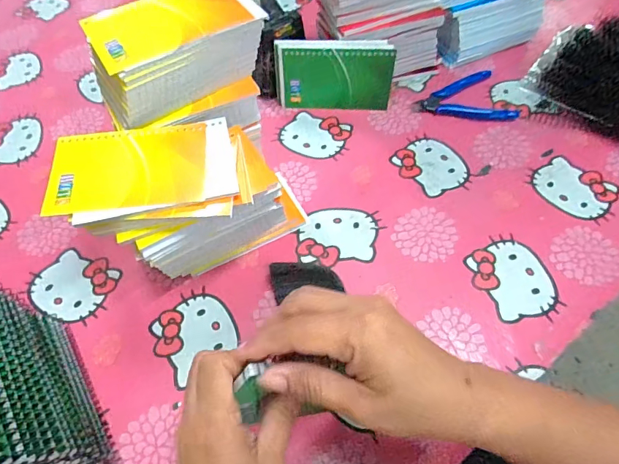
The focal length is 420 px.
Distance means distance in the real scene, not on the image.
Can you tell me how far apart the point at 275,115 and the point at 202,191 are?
239 millimetres

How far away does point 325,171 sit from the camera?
48.6cm

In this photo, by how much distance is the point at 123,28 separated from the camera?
34.4 centimetres

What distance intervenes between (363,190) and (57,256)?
0.338m

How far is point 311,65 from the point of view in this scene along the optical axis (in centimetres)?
49.8

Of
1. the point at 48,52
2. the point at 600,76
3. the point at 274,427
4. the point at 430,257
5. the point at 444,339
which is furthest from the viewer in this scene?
the point at 48,52

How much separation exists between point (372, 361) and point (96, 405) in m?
0.267

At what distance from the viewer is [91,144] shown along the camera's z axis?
0.350m

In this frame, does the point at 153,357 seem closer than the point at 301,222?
Yes

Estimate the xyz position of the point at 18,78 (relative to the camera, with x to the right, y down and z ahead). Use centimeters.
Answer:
(-42.0, -22.2, 58.2)

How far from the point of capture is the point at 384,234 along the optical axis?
0.443m

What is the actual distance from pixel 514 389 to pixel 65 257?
16.55 inches

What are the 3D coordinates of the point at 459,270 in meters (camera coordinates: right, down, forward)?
(0.147, 0.038, 0.421)

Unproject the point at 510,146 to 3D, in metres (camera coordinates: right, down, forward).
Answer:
(0.236, -0.101, 0.505)

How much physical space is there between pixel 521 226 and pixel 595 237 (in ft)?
0.229

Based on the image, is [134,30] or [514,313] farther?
[514,313]

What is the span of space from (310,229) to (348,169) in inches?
3.76

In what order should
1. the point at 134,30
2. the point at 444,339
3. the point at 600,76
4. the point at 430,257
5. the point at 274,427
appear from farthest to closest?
the point at 600,76, the point at 430,257, the point at 444,339, the point at 134,30, the point at 274,427

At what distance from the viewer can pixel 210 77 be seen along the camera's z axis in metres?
0.373

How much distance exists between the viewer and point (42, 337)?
12.92 inches

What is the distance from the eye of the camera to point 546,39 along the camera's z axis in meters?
0.614

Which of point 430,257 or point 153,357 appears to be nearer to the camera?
point 153,357

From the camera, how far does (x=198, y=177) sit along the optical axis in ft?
1.106
